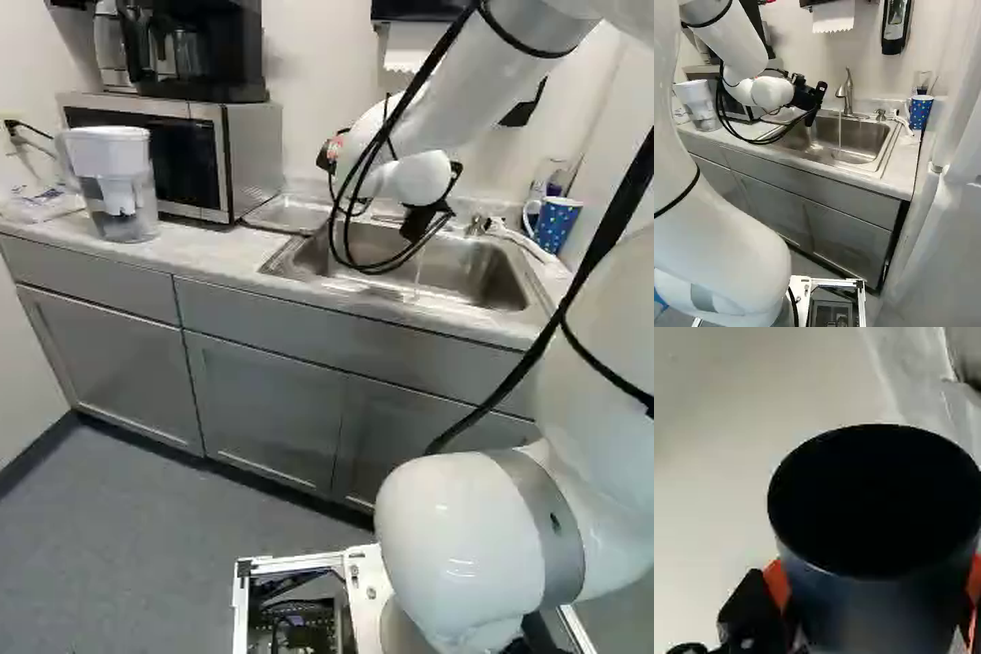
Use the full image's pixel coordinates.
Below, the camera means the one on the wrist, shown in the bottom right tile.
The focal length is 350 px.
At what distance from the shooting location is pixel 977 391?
1.240ft

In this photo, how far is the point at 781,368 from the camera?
454mm

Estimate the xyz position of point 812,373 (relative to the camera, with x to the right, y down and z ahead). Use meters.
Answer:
(-0.005, -0.152, 0.464)

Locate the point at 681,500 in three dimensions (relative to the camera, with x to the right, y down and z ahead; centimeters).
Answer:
(-19.0, 1.4, 54.2)

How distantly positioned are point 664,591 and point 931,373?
0.56m

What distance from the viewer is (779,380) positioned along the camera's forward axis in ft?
1.52

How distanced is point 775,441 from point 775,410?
0.152 ft

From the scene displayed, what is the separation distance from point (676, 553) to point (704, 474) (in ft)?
0.52

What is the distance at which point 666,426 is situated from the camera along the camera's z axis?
473 millimetres

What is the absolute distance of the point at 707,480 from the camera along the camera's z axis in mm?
532

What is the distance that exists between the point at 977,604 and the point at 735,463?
438 mm

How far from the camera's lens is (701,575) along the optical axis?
2.111ft

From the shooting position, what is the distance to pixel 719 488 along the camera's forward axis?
1.783 feet

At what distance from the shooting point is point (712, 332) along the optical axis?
417 millimetres
